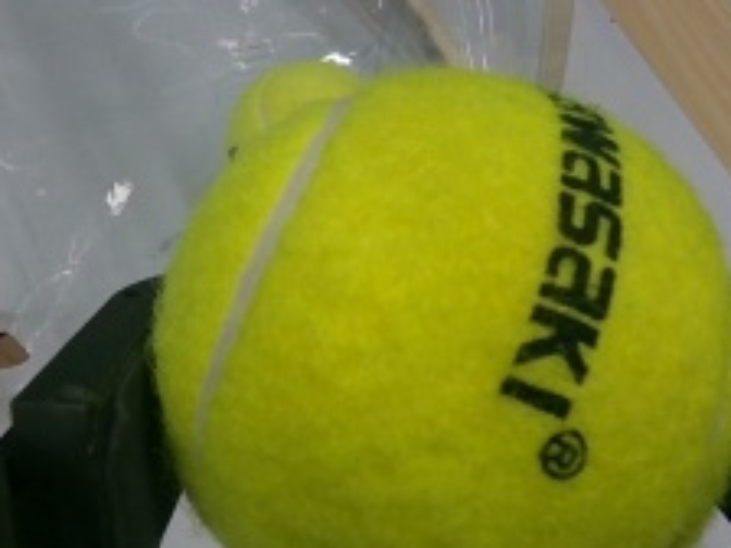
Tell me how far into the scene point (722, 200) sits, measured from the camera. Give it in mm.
330 millimetres

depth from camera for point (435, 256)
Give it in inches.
2.4 inches

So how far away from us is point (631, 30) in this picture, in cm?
39.5 centimetres

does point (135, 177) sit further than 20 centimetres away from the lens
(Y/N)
Y

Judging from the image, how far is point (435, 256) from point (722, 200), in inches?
12.4 inches

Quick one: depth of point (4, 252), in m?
0.281 metres

